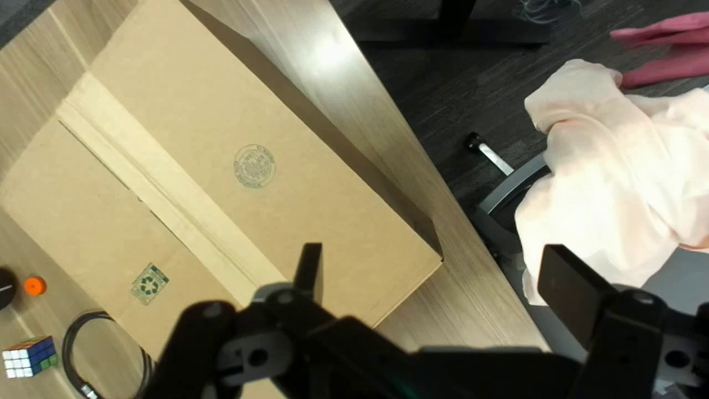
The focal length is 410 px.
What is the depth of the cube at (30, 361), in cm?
80.8
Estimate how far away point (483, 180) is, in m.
1.40
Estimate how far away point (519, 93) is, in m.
1.35
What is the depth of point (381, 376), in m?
0.08
